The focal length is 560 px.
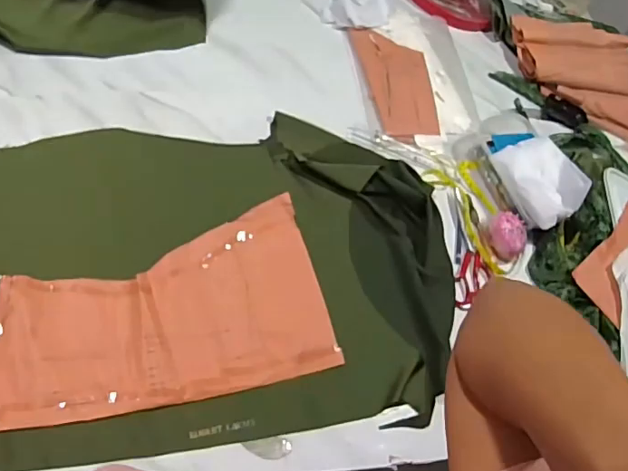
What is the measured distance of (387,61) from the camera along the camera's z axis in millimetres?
982

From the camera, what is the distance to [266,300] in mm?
733

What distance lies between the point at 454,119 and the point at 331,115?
0.810 feet

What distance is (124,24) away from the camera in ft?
2.930

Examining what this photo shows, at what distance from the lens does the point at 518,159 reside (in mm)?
897

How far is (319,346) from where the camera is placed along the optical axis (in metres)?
0.724

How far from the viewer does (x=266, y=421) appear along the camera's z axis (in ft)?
2.195

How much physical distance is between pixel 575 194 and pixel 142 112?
70.6 cm

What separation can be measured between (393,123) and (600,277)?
435 millimetres

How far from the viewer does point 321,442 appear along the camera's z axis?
679mm

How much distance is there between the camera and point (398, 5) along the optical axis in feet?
3.505

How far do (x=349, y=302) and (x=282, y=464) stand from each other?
237 millimetres

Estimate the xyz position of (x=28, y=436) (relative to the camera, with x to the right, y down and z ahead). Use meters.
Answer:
(-0.330, 0.240, 0.565)

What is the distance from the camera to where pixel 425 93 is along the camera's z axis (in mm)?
981

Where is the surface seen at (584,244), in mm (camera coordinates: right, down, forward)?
(479, 2, 887)

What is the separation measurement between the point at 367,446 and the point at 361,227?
313 mm

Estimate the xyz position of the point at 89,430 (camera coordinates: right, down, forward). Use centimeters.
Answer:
(-26.0, 23.4, 59.4)
